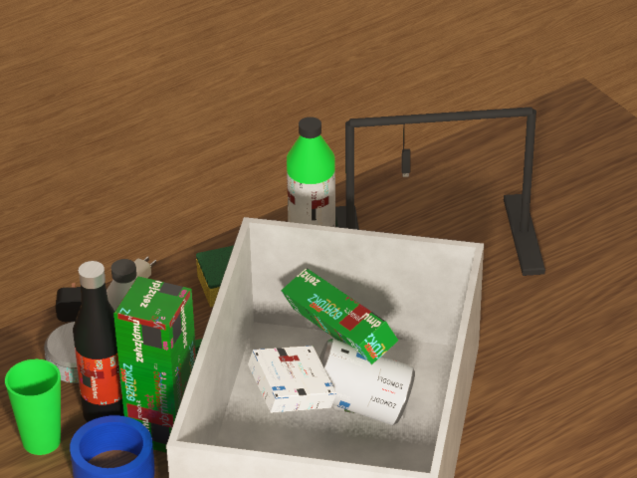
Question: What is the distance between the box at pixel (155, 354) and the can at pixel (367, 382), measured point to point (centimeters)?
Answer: 25

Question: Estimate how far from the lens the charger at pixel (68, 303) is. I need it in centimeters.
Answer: 267

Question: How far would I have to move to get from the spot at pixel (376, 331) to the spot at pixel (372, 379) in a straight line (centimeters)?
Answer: 6

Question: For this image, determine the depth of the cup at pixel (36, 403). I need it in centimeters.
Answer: 245

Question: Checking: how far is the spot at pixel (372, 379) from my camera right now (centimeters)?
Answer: 243

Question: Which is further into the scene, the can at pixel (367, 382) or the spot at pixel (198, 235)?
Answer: spot at pixel (198, 235)

